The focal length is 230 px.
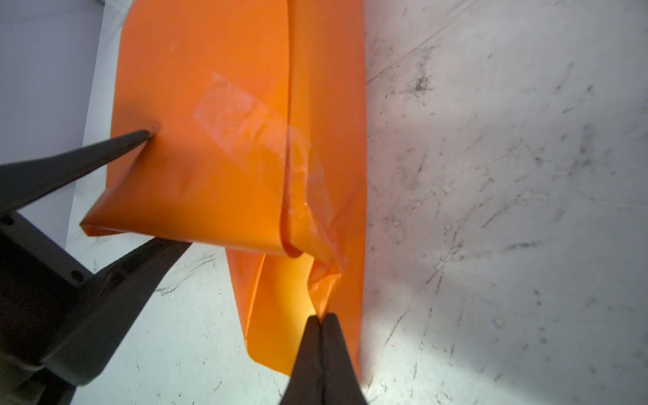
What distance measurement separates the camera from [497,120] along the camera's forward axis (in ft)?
0.347

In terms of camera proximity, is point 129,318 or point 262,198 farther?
point 129,318

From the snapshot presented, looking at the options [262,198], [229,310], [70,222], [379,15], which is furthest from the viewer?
[70,222]

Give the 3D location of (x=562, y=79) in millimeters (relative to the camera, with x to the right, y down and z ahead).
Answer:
(103, -47, 96)

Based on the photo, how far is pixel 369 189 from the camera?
135mm

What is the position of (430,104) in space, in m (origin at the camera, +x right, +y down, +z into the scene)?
(0.059, -0.047, 0.122)

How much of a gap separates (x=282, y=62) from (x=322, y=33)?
0.022 meters

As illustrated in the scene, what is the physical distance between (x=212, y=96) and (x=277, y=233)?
0.060 meters

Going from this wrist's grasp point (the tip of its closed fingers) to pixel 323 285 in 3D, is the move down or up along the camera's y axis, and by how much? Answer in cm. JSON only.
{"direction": "up", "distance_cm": 1.8}

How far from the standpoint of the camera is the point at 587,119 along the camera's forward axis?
91mm

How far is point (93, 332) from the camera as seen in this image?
0.095m

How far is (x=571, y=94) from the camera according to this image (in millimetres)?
94

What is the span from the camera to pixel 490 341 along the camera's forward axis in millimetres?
99

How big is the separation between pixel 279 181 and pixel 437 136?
93mm

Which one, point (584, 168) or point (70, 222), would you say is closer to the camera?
point (584, 168)

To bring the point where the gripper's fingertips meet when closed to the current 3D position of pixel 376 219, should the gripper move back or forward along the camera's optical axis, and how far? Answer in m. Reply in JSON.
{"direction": "forward", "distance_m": 0.035}

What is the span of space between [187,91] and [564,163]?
0.530 feet

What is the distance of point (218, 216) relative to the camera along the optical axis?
7.5cm

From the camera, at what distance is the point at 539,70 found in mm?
100

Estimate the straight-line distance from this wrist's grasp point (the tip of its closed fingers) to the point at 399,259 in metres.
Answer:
0.054

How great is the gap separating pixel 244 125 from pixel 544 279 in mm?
130

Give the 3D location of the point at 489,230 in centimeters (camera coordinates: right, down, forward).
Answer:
(7.7, 1.4, 10.3)

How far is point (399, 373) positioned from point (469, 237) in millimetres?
73

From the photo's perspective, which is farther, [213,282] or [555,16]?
[213,282]

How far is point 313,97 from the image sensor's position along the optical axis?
7.5cm

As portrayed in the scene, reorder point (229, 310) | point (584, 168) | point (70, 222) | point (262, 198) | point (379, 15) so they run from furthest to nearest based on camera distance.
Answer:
point (70, 222) → point (229, 310) → point (379, 15) → point (584, 168) → point (262, 198)

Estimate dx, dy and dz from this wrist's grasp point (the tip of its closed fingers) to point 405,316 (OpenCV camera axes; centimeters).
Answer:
(4.4, 0.7, 2.2)
